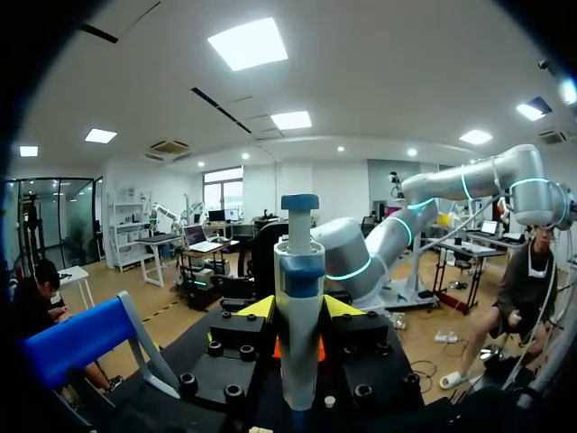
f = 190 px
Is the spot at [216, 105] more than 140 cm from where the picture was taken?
Yes.
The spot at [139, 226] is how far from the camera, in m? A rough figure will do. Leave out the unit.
3.46
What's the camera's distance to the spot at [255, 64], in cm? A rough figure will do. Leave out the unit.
133
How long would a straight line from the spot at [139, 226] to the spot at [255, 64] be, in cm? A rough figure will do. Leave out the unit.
433
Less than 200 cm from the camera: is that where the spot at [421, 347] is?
Yes.
